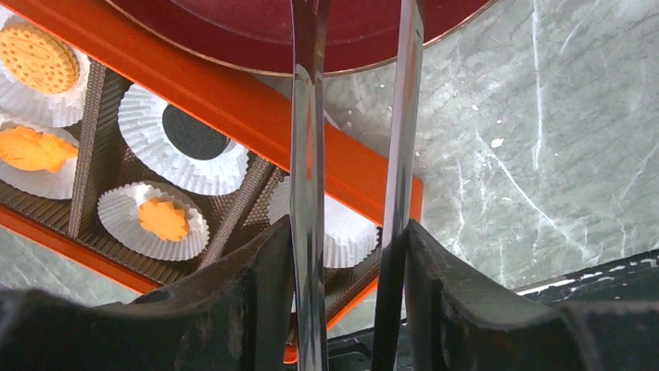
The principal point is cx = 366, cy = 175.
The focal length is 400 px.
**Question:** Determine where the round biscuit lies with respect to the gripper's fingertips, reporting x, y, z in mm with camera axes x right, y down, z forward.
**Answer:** (-212, -96, 112)

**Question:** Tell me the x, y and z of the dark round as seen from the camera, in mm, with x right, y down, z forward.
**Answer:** (-116, -29, 271)

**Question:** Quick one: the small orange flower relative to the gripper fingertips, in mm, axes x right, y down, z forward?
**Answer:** (-163, 18, 180)

